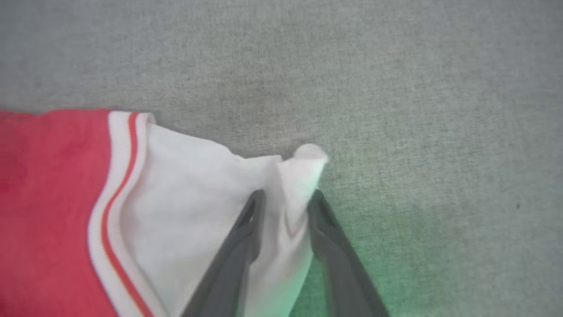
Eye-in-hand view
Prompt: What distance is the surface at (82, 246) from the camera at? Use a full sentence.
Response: In camera coordinates, the surface at (82, 246) has a depth of 8.6 centimeters.

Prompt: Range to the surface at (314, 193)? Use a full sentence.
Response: The depth at the surface at (314, 193) is 8.7 centimeters.

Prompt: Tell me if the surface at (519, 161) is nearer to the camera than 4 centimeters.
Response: No

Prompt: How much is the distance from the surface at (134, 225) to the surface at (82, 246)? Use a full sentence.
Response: Measured in 3D, the distance from the surface at (134, 225) to the surface at (82, 246) is 2.3 centimeters.

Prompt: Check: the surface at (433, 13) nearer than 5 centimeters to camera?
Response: No

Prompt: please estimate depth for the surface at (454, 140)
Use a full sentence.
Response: The distance between the lens and the surface at (454, 140) is 10.5 centimeters.

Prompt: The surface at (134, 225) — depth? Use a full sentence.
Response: Measured from the camera, the surface at (134, 225) is 8.9 centimeters away.

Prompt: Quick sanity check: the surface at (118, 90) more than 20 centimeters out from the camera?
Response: No

